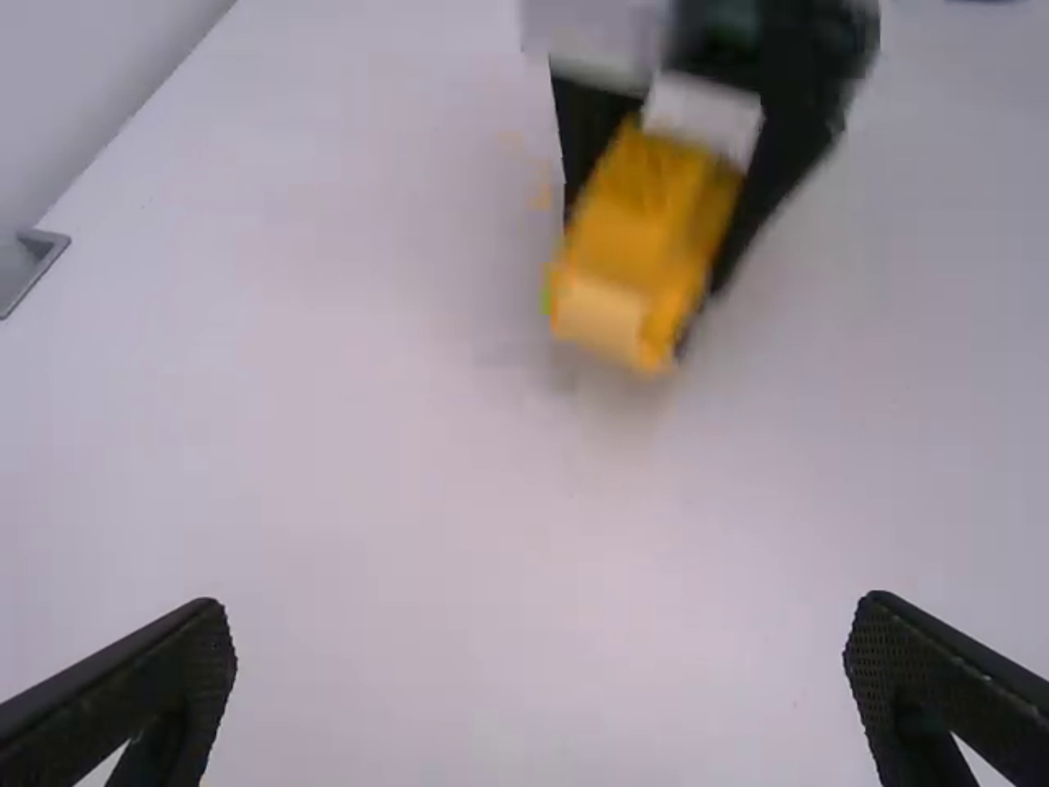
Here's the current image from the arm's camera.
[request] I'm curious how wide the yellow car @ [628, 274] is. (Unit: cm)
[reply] 5.3
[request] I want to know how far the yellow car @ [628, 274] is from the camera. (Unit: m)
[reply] 0.224
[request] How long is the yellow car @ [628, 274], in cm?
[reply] 7.9
